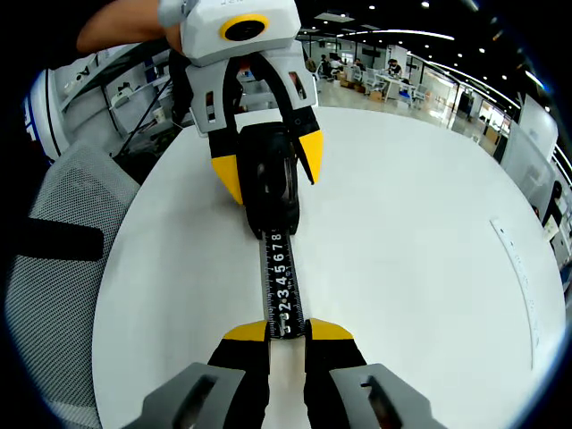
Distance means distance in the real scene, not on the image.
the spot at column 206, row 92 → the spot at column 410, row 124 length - 50.1cm
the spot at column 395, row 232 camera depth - 16.8cm
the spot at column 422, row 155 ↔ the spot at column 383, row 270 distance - 26.4cm
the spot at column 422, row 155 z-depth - 26.6cm
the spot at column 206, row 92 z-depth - 10.7cm
